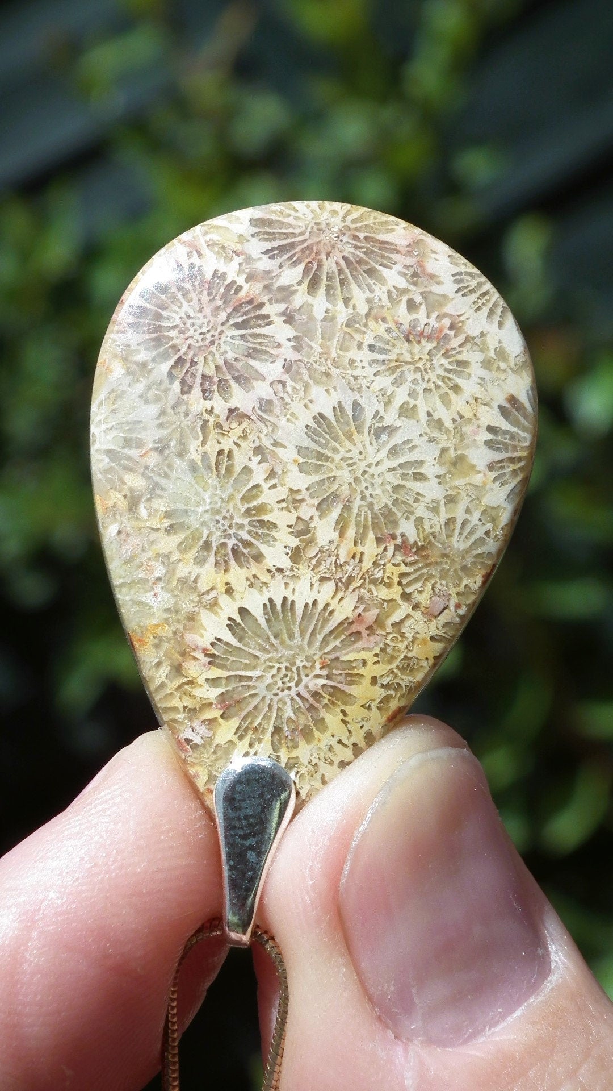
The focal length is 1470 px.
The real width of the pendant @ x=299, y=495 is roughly 25 mm.
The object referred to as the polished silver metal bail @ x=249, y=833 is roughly 11 mm long.
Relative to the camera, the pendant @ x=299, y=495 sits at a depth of 86 mm.
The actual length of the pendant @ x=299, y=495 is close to 44 mm.
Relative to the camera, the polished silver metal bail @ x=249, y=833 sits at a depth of 84 mm.
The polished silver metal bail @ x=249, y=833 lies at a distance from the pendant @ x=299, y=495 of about 20 mm.
